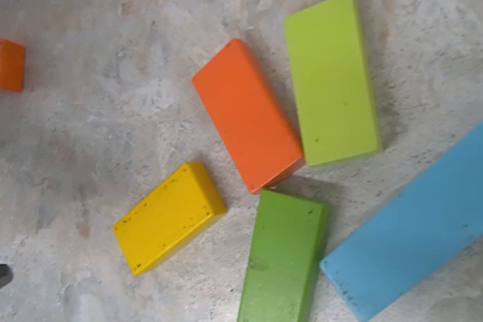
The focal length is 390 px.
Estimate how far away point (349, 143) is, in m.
0.158
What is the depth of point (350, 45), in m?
0.155
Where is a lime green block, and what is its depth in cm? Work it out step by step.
Position in the image: (334, 98)
Edges: (293, 85), (367, 72)
Apparent span = √((367 - 293)² + (85 - 72)²) = 75 px
Real span ≈ 3.0 cm
Distance from the camera = focal length · real span / apparent span = 390 · 3.0 / 75 = 15.6 cm
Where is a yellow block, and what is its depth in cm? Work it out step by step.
Position in the image: (180, 208)
Edges: (149, 195), (187, 243)
Apparent span = √((187 - 149)² + (243 - 195)²) = 61 px
Real span ≈ 3.1 cm
Distance from the camera = focal length · real span / apparent span = 390 · 3.1 / 61 = 19.8 cm
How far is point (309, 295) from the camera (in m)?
0.173
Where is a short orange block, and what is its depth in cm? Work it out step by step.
Position in the image: (230, 84)
Edges: (216, 55), (281, 179)
Apparent span = √((281 - 216)² + (179 - 55)²) = 140 px
Real span ≈ 6.2 cm
Distance from the camera = focal length · real span / apparent span = 390 · 6.2 / 140 = 17.3 cm
